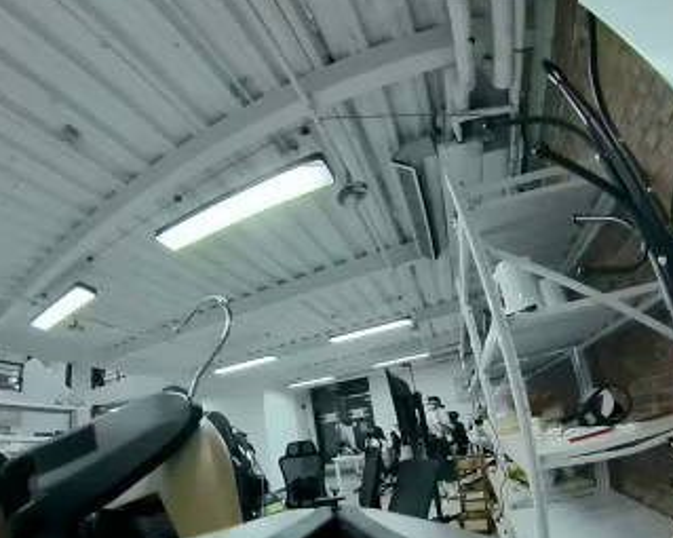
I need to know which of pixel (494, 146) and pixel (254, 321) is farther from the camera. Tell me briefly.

Pixel (254, 321) is the farther one.

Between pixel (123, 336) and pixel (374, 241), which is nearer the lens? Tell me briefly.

Pixel (374, 241) is nearer the lens.

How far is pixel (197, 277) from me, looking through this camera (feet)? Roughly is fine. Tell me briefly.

Maybe 11 feet.

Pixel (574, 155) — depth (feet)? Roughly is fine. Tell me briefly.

About 4 feet from the camera.

